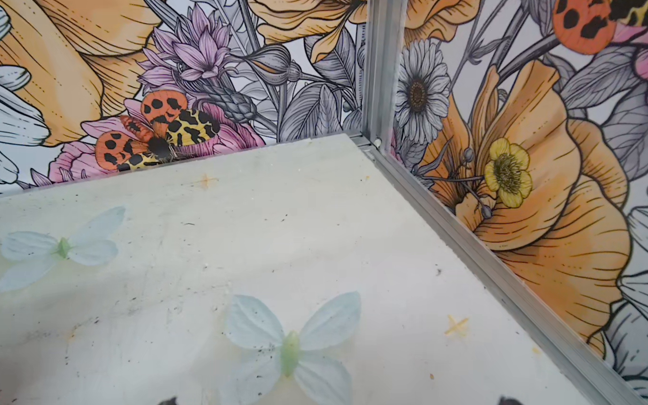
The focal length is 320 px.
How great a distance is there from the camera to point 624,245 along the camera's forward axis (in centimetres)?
22.7

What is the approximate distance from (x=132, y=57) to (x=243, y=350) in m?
0.34

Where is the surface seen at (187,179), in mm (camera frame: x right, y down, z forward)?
(-161, -23, 389)

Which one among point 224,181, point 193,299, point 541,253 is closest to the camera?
point 193,299

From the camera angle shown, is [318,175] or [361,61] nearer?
[318,175]

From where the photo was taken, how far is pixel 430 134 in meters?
0.43

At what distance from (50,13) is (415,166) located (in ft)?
1.44

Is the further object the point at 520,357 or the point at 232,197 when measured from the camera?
the point at 232,197

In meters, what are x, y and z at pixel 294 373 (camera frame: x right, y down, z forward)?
(-0.019, 0.107, 0.206)

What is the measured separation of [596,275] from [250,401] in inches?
11.10

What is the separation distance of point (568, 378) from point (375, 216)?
0.20m

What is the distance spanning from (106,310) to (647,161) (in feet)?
1.32

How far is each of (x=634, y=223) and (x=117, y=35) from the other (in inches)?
19.76

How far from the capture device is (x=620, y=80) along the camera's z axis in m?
0.22

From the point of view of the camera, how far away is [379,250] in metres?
0.29

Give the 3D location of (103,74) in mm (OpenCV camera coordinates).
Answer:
(-246, -132, 385)

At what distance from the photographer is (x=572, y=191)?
259 millimetres

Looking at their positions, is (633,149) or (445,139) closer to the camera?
(633,149)

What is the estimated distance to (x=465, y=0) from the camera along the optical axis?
334 millimetres

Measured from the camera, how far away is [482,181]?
0.35m

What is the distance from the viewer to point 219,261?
286mm

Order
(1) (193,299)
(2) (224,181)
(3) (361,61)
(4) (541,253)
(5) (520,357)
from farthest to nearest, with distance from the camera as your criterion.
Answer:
1. (3) (361,61)
2. (2) (224,181)
3. (4) (541,253)
4. (1) (193,299)
5. (5) (520,357)

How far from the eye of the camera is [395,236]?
306 millimetres
